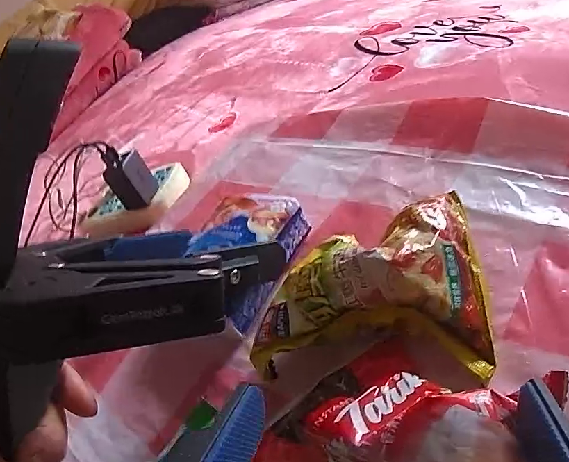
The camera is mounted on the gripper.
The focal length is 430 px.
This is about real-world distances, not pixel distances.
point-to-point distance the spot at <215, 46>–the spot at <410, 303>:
1293 mm
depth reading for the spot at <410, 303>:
133 mm
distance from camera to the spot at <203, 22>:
1714 mm
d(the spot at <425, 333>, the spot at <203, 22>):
1891 mm
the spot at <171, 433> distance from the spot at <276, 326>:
76 mm
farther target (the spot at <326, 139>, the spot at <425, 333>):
the spot at <326, 139>
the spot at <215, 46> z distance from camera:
1245 mm
